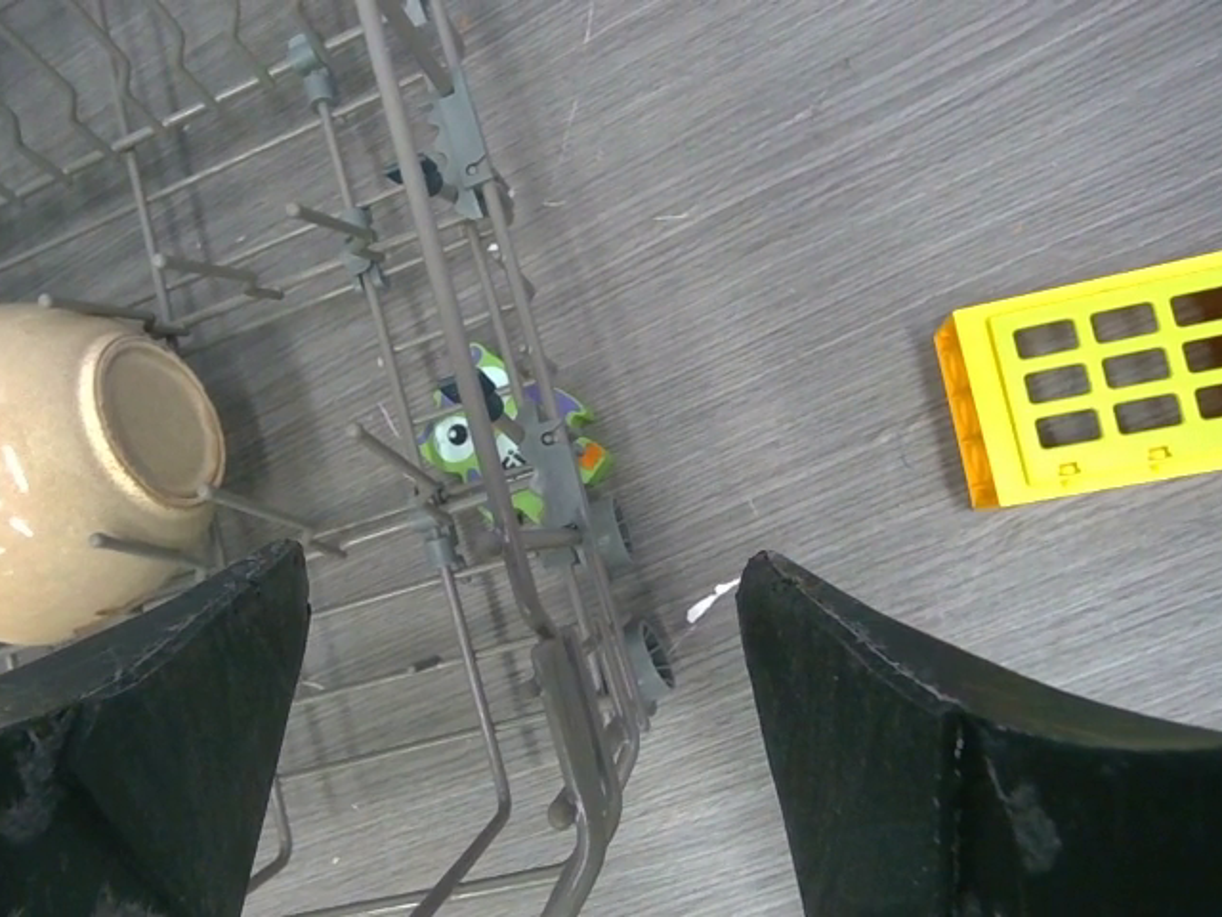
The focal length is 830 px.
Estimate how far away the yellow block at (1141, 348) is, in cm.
25.0
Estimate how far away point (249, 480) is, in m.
0.36
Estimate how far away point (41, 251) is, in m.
0.39
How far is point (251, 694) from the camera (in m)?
0.12
